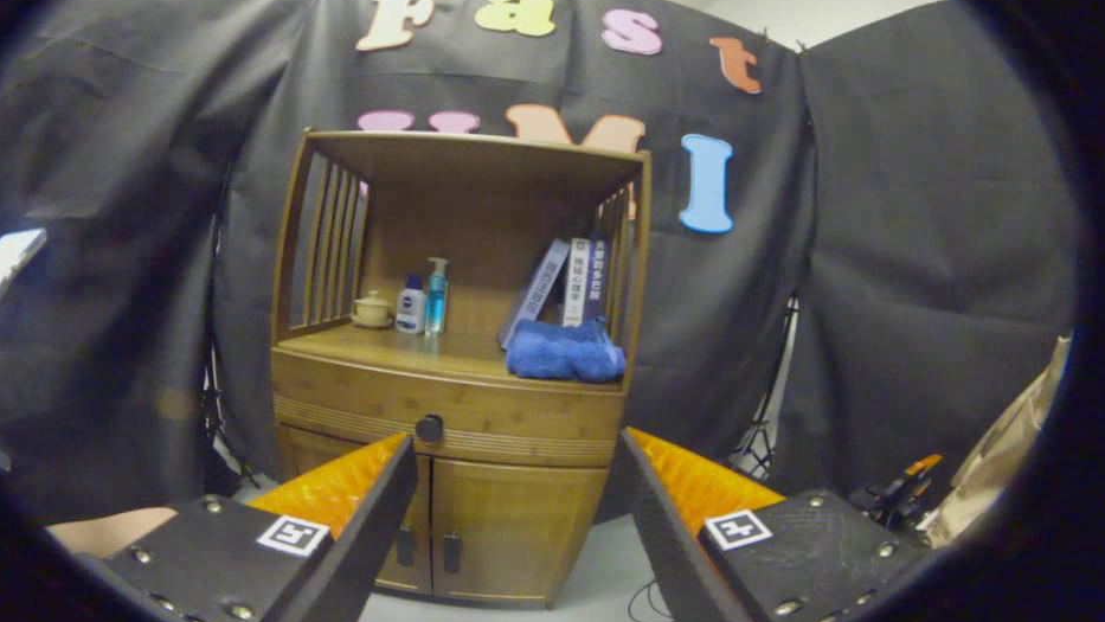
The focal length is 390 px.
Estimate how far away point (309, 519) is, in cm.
7.3
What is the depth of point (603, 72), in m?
0.922
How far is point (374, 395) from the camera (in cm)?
51.7
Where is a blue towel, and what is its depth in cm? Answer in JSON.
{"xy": [554, 351], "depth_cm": 54.8}
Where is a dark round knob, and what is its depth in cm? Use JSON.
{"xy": [429, 428], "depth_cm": 49.3}
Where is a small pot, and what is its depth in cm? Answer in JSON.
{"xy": [371, 309], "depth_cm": 78.9}
